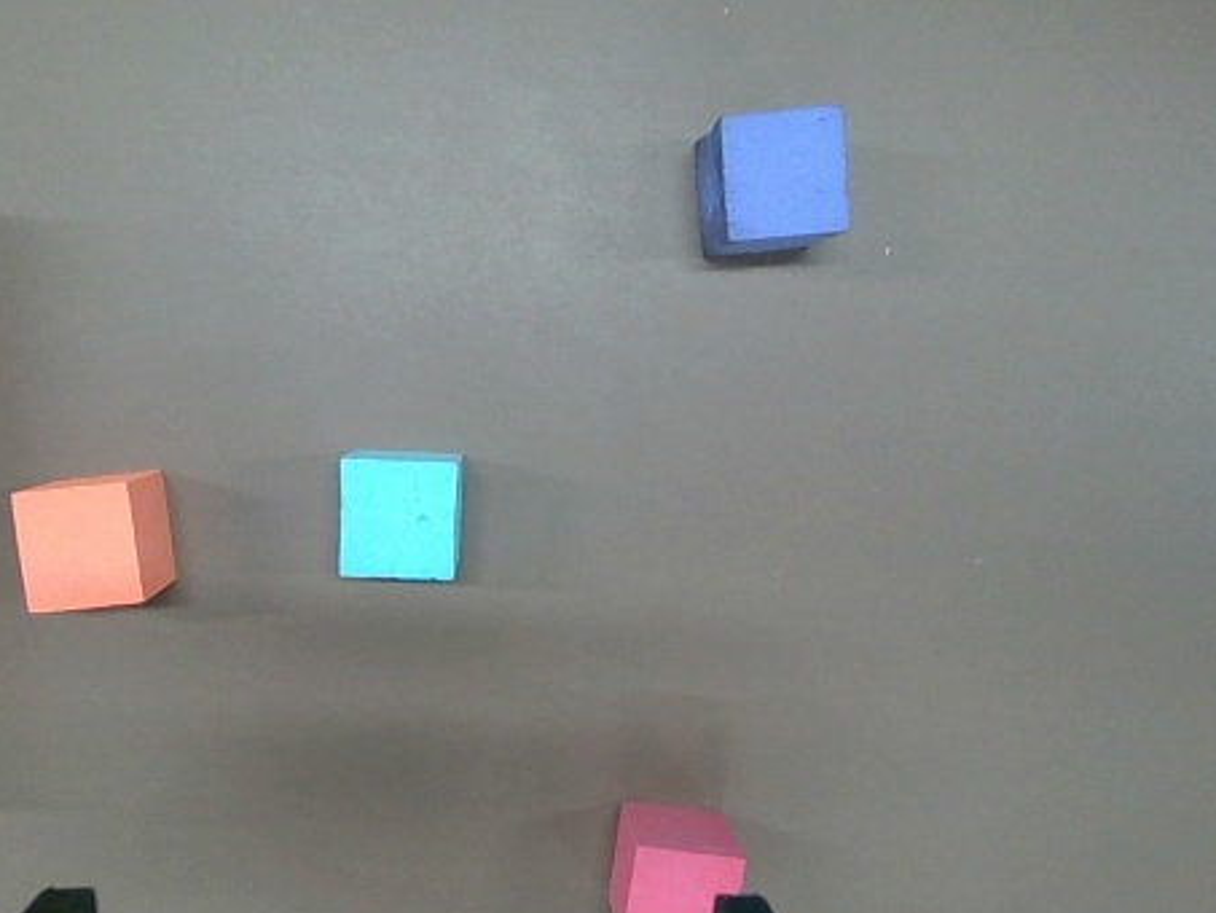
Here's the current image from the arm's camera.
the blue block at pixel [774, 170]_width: 7.1 centimetres
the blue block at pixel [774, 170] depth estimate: 49.4 centimetres
